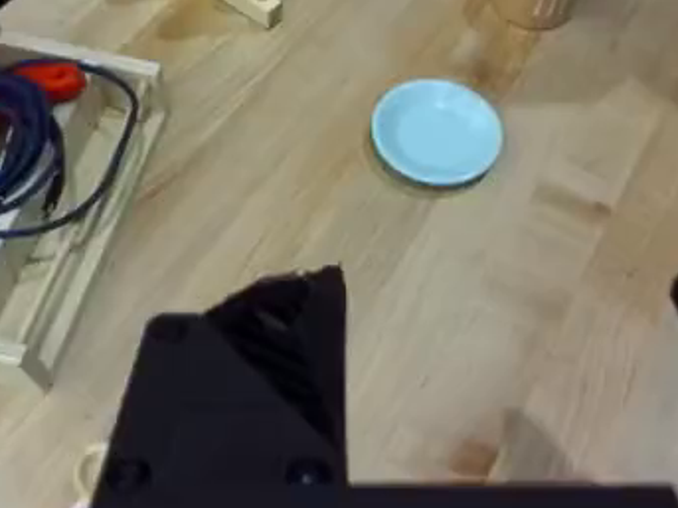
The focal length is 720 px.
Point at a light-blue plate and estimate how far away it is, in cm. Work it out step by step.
Pixel: (435, 119)
Edges: (372, 132), (501, 132)
Apparent size = 501 - 372 = 129 px
Real size ≈ 7.8 cm
Depth = focal length × real size / apparent size = 720 × 7.8 / 129 = 43.5 cm
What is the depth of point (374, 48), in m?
0.480
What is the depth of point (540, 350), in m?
0.377
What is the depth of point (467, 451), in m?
0.347
